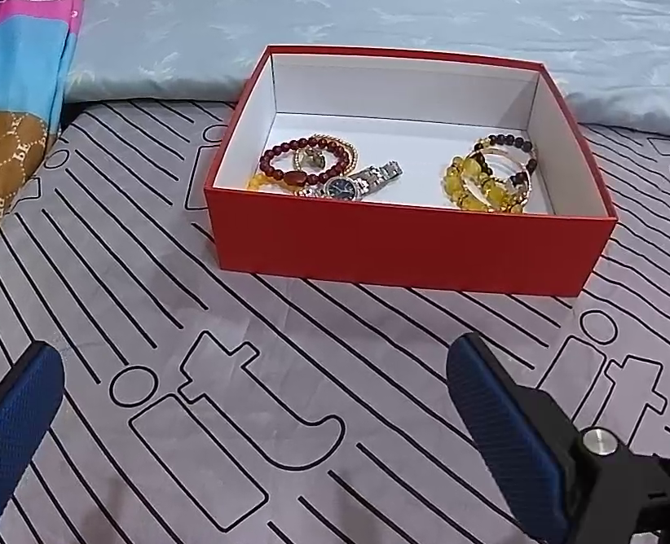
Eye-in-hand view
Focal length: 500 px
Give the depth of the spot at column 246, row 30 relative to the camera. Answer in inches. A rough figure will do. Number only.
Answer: 18
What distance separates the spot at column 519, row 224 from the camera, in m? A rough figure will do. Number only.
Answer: 0.25
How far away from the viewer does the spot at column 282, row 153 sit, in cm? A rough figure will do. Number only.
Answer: 37
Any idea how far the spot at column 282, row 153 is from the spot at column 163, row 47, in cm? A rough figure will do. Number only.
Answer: 18
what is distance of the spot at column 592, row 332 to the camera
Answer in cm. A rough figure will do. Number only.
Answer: 27
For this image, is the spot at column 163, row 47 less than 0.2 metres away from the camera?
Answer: no
